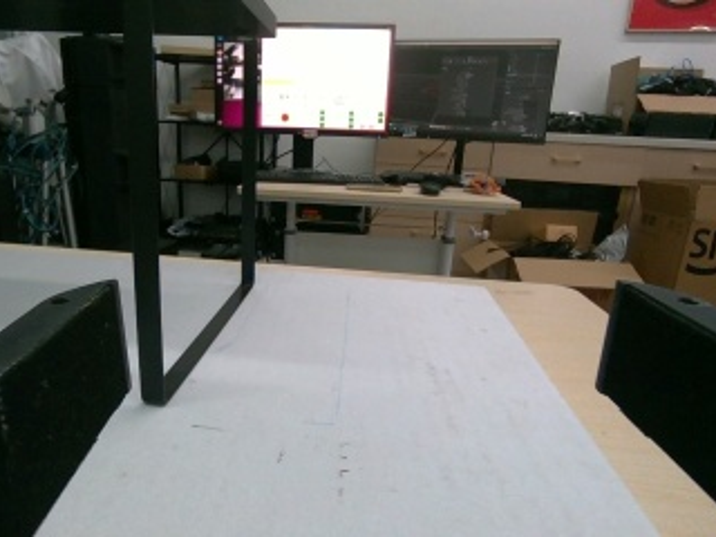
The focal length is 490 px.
Query: What's the depth to the surface at (356,198)? No need to be exact.
Result: 133 cm
Query: The surface at (415,403) — depth? No need to be exact.
Result: 26 cm
Query: Is the surface at (48,258) or the surface at (600,283) the nearer one?
Result: the surface at (48,258)
Query: Measure how far the surface at (356,198) and the surface at (48,258) are from each other. No need to be exact.
Result: 95 cm
Query: Could you estimate how far the surface at (594,278) is from the camera? No need to be exact.
Result: 195 cm
Query: Give an estimate of the distance between the surface at (710,128) and the surface at (600,283). No need to be exact.
Result: 106 cm
Query: Could you estimate how far the surface at (3,59) is from the camera? No need to be exact.
Result: 228 cm
Query: distance the surface at (3,59) and the surface at (415,403)
No need to be exact.
Result: 294 cm
